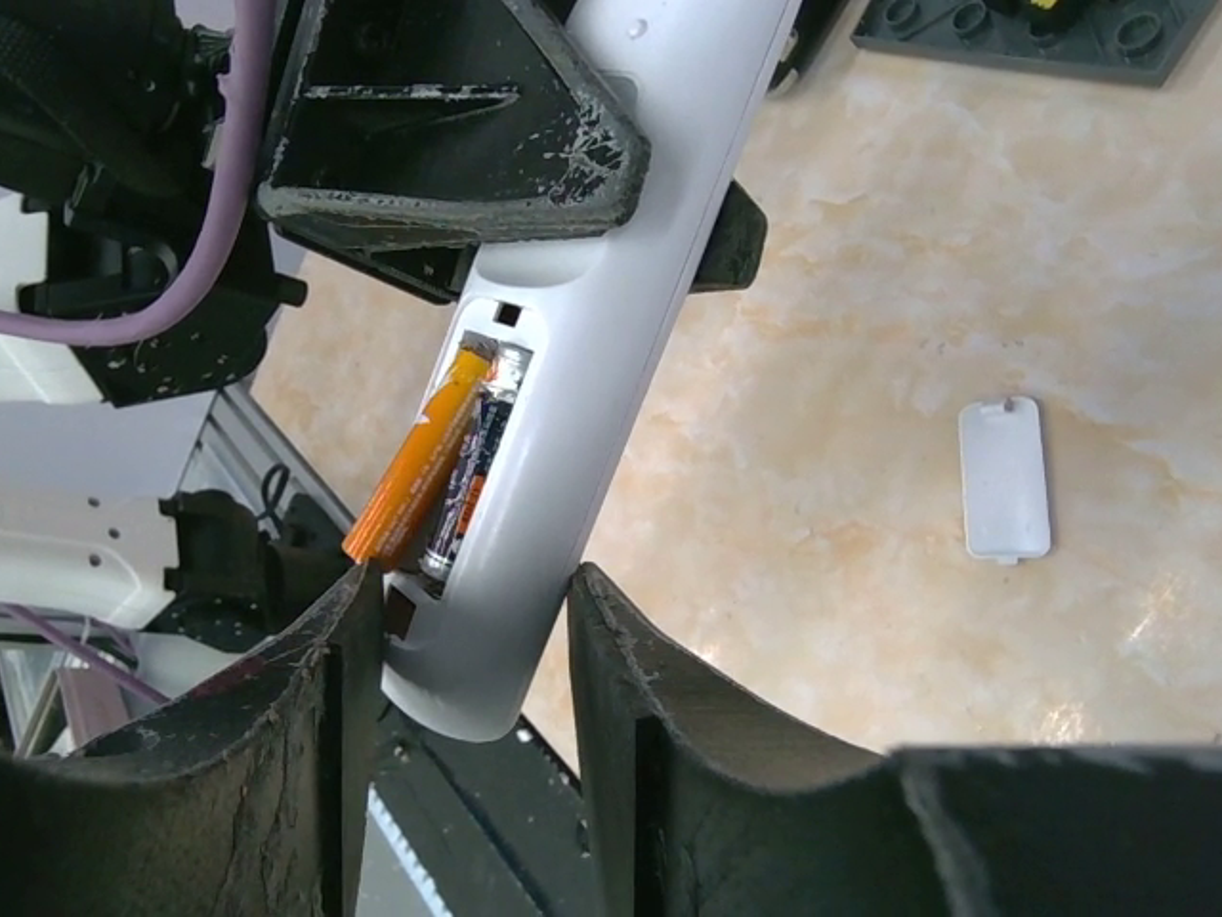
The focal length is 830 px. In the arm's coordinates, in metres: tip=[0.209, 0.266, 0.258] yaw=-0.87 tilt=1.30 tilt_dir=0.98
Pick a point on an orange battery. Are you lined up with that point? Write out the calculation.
Orange battery: at (411, 488)
Spot straight below the gripper: (476, 577)
Error right in the picture ≈ 0.000 m
Error up in the picture ≈ 0.013 m
Picture right, in the arm's axes = (cos(yaw), sin(yaw)) = (cos(-0.87), sin(-0.87)) = (0.645, -0.764)
Picture up, in the arm's axes = (-sin(yaw), cos(yaw)) = (0.764, 0.645)
Move = error right * picture right + error up * picture up = 0.000 * (0.645, -0.764) + 0.013 * (0.764, 0.645) = (0.010, 0.008) m
New position = tip + move = (0.209, 0.266) + (0.010, 0.008) = (0.219, 0.274) m
Length of the move = sqrt(0.010^2 + 0.008^2) = 0.013 m
Lined up (within 0.02 m)? 0.013 < 0.02, so yes
